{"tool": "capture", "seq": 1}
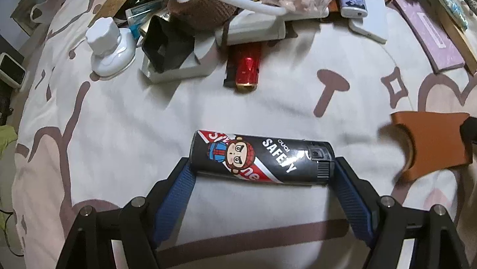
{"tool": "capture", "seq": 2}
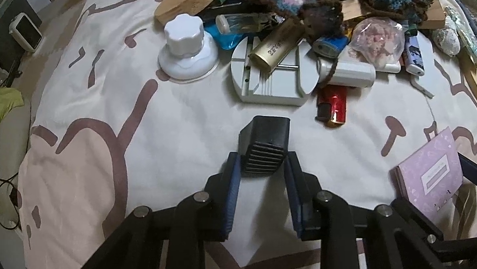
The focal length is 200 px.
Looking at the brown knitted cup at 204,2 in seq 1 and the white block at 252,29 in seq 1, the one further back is the white block.
